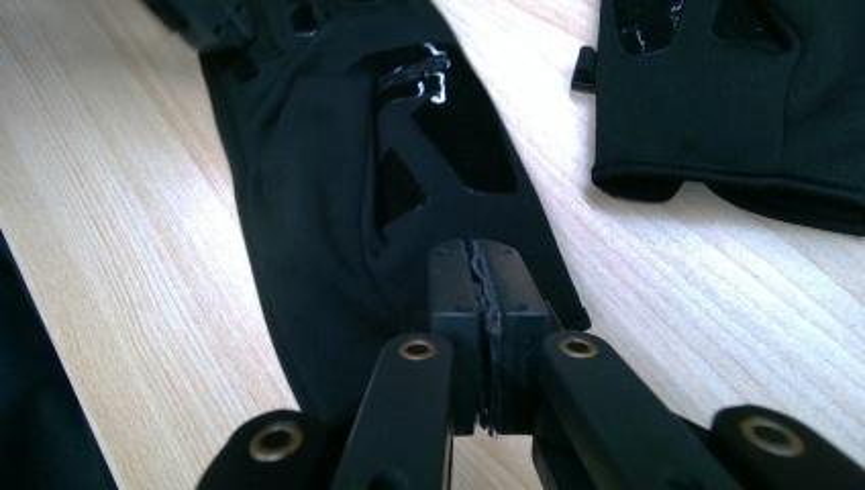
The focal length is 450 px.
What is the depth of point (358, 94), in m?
0.17
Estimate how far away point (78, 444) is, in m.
0.17
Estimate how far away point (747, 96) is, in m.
0.14
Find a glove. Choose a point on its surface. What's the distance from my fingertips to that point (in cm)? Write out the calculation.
Where the fingertips would meet: at (466, 270), depth ≈ 11.2 cm
Glove: at (376, 168), depth ≈ 16.2 cm
Forward = object depth - fingertip depth = 16.2 - 11.2 = 5.0 cm
Right of the fingertips ≈ -2.9 cm
Down from the fingertips ≈ -3.4 cm
Total distance = √(forward² + right² + down²) = √(5.0² + (-2.9)² + (-3.4)²) = 6.7 cm
